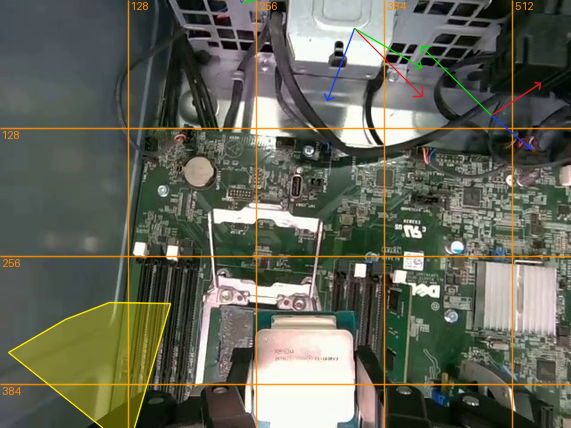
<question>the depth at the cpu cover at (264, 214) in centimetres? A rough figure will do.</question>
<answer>23cm</answer>
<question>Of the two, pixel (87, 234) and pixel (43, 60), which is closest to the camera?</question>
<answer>pixel (43, 60)</answer>
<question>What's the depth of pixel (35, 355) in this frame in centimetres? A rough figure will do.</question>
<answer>16cm</answer>
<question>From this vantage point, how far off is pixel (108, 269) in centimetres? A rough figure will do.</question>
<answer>21cm</answer>
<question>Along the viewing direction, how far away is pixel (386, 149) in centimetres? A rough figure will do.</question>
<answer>23cm</answer>
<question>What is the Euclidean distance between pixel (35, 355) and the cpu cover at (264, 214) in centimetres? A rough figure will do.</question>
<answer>14cm</answer>
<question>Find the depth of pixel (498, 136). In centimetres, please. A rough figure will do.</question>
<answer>24cm</answer>
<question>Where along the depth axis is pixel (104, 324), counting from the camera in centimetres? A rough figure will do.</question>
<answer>21cm</answer>
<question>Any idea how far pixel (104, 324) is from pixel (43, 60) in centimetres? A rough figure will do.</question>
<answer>15cm</answer>
